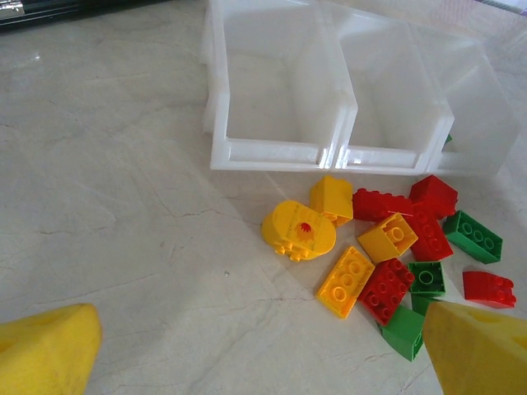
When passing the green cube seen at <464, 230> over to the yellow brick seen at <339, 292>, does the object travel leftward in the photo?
yes

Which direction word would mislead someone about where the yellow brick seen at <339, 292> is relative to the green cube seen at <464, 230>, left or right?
right

